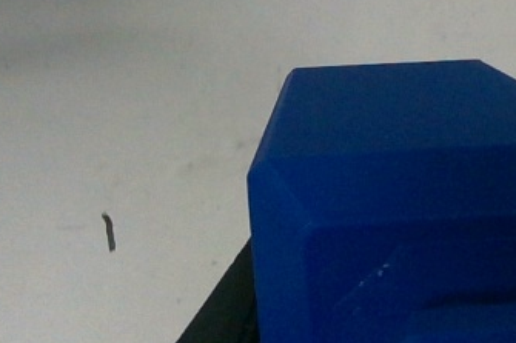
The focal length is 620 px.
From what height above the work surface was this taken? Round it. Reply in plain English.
It's 24 centimetres up.
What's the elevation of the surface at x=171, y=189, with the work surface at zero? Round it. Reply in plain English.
It's 0 centimetres up.
